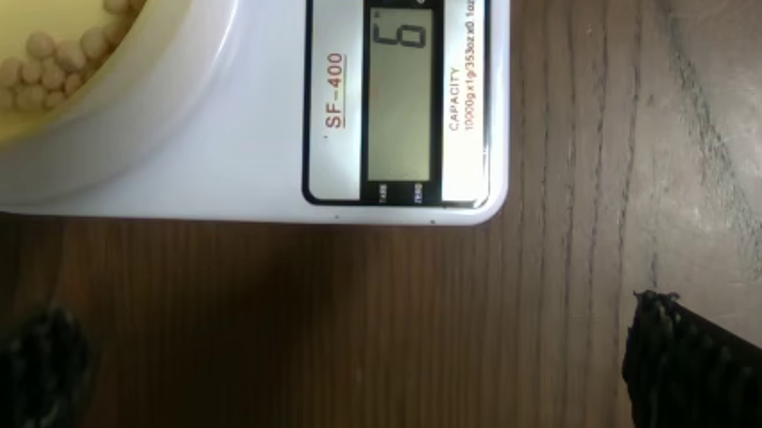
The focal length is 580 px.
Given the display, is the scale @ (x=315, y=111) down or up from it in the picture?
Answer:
down
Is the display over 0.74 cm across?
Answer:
yes
